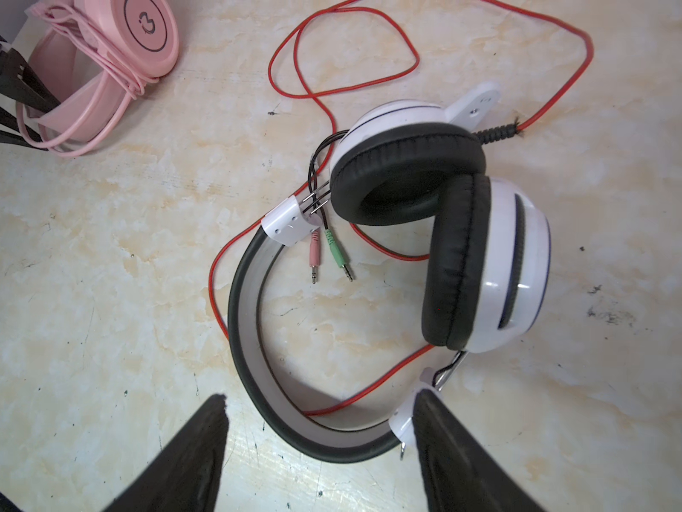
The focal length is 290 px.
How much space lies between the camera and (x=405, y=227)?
9.80 inches

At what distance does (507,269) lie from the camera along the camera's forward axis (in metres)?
0.139

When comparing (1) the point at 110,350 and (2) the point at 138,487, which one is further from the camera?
(1) the point at 110,350

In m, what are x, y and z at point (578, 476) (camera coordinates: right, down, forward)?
(0.145, 0.126, 0.196)

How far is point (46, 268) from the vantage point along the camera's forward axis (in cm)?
30.5

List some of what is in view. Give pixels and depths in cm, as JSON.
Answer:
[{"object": "pale pink headphones", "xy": [121, 44], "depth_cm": 28.0}, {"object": "white-and-black headphones", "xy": [452, 199], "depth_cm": 15.2}, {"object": "green plug", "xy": [336, 248], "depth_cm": 24.8}]

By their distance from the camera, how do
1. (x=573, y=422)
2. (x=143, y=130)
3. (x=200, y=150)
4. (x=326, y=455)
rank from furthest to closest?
1. (x=143, y=130)
2. (x=200, y=150)
3. (x=573, y=422)
4. (x=326, y=455)

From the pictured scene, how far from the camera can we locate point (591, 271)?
220mm

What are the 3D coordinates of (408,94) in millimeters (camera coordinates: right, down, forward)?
(64, -147, 278)

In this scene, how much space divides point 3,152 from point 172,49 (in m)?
0.297

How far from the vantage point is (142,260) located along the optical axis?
0.286 metres

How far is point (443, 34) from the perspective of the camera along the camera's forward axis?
287 millimetres

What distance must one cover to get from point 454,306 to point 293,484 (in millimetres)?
178

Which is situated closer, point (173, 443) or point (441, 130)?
point (173, 443)

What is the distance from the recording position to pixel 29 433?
263mm

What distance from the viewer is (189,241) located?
282mm

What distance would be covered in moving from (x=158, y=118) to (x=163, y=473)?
0.385 metres

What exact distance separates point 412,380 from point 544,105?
9.48 inches
